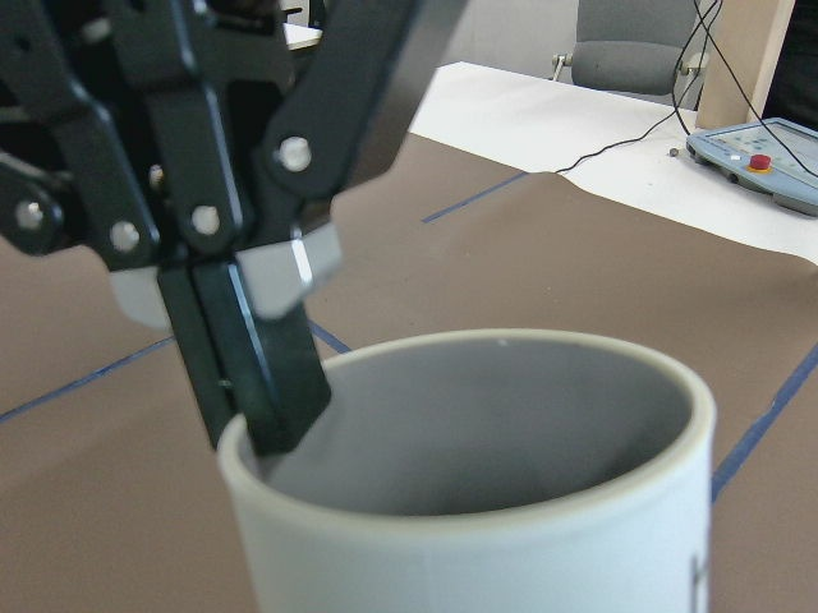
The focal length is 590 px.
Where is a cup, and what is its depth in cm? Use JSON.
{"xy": [481, 471], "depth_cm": 14.8}
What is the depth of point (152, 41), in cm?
9.9
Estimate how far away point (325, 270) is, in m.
0.120
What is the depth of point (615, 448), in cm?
12.8
